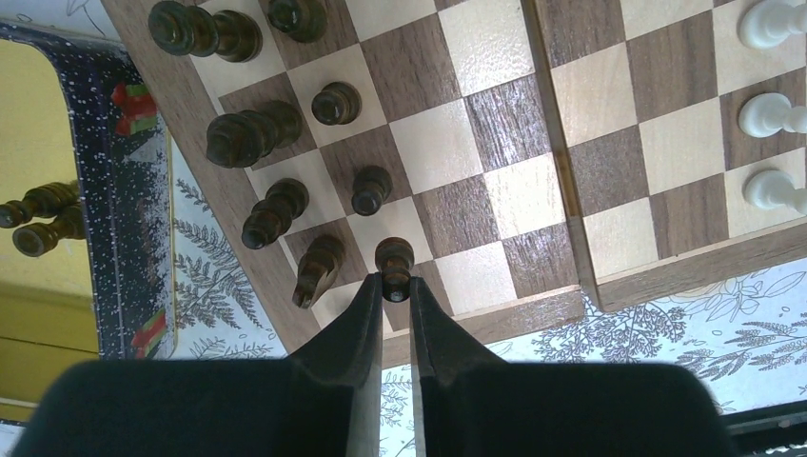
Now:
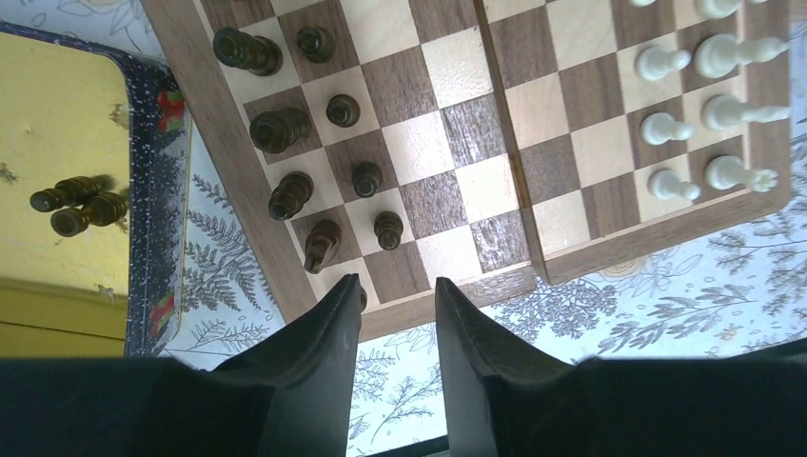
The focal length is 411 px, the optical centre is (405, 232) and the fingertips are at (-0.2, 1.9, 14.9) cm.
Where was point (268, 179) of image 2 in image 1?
[255, 188]
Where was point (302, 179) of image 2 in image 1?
[292, 189]
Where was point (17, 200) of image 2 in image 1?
out of view
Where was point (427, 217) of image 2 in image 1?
[449, 232]
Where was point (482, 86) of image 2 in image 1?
[519, 64]
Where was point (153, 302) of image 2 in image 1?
[135, 327]
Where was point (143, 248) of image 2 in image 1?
[110, 273]
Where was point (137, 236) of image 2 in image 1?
[99, 262]
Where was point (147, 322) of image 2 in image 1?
[127, 350]
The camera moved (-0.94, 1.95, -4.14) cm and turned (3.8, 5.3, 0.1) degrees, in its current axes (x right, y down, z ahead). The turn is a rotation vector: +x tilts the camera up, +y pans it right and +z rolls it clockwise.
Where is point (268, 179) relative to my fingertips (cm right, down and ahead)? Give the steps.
In image 1: (255, 188)
Lens distortion: small
With the camera's turn undone = (255, 188) rotated by (-3.8, -5.3, -0.1) degrees = (211, 215)
Parallax in x = 211 − 268 = -57 px
Pixels from centre = 211 − 405 = -194 px
Depth = (focal length × move right − pixels from centre × move ahead) ÷ parallax = (411 × (-0.94) − (-194) × (-4.14)) ÷ (-57) = (-386.34 − 803.16) ÷ (-57) = -1189.5 ÷ (-57) = 20.9 cm
Right of the camera = (x − centre x) × depth ÷ focal length = (268 − 405) × 20.9 ÷ 411 = -7.0 cm
Down from the camera = (y − centre y) × depth ÷ focal length = (179 − 232) × 20.9 ÷ 411 = -2.7 cm
From the fingertips = (right, down, depth) − fingertips = (-7.0, -2.7, 20.9) − (-0.2, 1.9, 14.9) = (-6.8, -4.6, 6.0) cm
Between the fingers? no
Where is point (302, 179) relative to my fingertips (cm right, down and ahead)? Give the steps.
In image 1: (292, 189)
Lens distortion: small
With the camera's turn undone = (292, 189) rotated by (-3.8, -5.3, -0.1) degrees = (251, 216)
Parallax in x = 251 − 302 = -51 px
Pixels from centre = 251 − 405 = -154 px
Depth = (focal length × move right − pixels from centre × move ahead) ÷ parallax = (411 × (-0.94) − (-154) × (-4.14)) ÷ (-51) = (-386.34 − 637.56) ÷ (-51) = -1023.9 ÷ (-51) = 20.1 cm
Right of the camera = (x − centre x) × depth ÷ focal length = (302 − 405) × 20.1 ÷ 411 = -5.0 cm
Down from the camera = (y − centre y) × depth ÷ focal length = (179 − 232) × 20.1 ÷ 411 = -2.6 cm
From the fingertips = (right, down, depth) − fingertips = (-5.0, -2.6, 20.1) − (-0.2, 1.9, 14.9) = (-4.8, -4.5, 5.2) cm
Between the fingers? no
